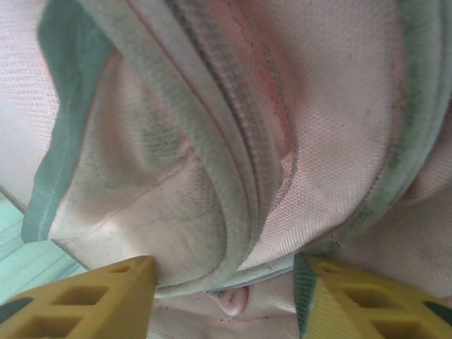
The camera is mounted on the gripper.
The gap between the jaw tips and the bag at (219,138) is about 5.2 cm.
